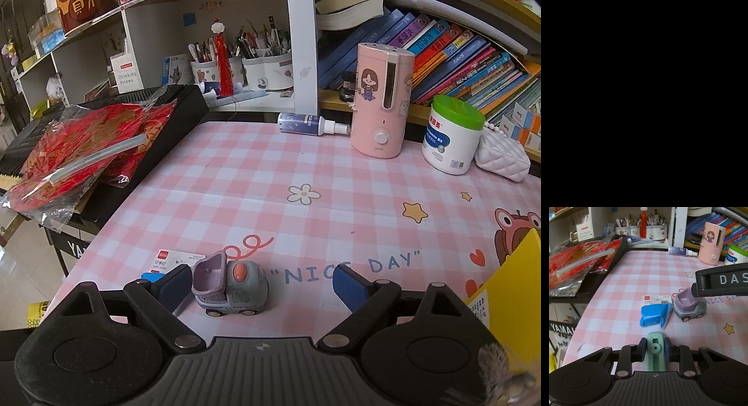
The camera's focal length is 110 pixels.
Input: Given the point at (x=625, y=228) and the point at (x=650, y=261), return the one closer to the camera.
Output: the point at (x=650, y=261)
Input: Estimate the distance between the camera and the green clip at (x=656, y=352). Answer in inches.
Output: 4.9 in
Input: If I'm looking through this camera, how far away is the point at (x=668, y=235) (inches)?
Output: 19.1 in
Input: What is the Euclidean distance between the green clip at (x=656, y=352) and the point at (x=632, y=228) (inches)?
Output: 24.9 in
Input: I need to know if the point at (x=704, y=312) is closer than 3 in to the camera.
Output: no
